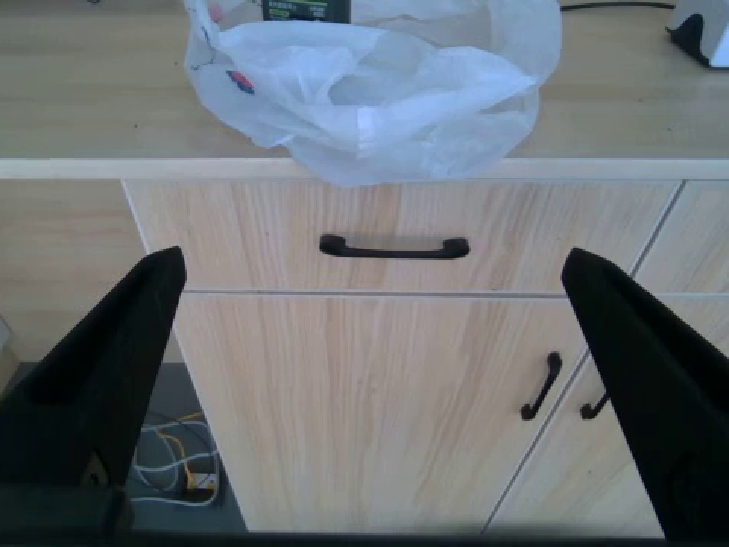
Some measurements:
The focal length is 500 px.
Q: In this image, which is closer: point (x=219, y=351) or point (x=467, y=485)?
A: point (x=219, y=351)
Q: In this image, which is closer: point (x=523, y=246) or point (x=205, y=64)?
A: point (x=205, y=64)
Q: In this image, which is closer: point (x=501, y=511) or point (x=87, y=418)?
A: point (x=87, y=418)
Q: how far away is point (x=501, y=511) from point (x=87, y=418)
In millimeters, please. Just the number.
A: 909
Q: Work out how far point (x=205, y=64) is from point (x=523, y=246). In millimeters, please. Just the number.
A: 291
